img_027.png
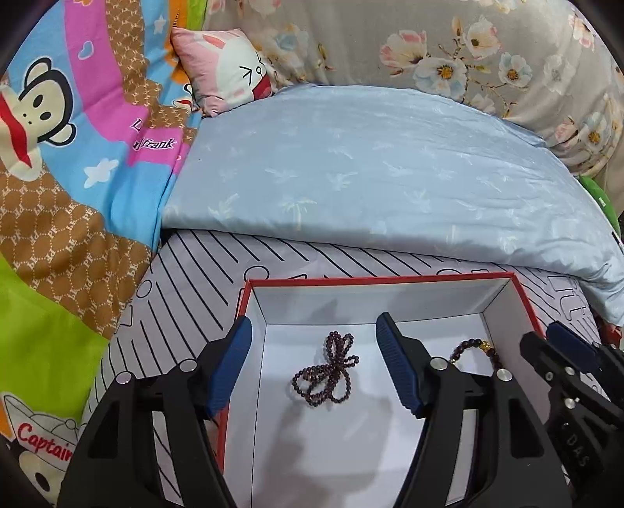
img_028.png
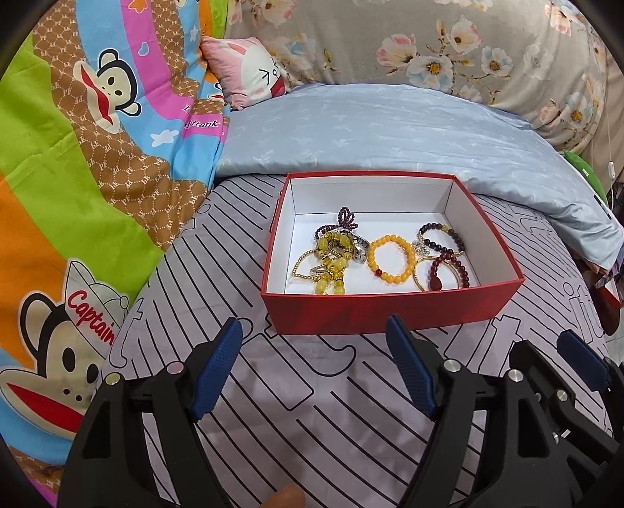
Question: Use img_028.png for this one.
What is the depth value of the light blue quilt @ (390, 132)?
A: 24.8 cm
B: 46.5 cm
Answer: B: 46.5 cm

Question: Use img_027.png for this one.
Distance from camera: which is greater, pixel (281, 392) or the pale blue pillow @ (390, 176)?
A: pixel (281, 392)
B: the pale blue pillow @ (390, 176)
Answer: B: the pale blue pillow @ (390, 176)

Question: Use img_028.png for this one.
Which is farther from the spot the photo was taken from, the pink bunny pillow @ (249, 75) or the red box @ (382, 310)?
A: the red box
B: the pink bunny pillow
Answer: B: the pink bunny pillow

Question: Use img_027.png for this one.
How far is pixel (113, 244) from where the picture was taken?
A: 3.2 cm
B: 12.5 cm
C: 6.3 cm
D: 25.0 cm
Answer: D: 25.0 cm

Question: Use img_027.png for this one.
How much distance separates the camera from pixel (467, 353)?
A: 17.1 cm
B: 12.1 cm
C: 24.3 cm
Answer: A: 17.1 cm

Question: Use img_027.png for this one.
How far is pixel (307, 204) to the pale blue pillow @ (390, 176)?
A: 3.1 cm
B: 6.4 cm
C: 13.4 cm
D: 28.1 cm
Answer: C: 13.4 cm

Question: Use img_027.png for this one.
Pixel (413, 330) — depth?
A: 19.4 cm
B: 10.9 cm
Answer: A: 19.4 cm

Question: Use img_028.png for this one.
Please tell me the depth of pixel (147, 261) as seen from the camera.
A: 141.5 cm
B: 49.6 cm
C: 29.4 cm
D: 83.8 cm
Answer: C: 29.4 cm

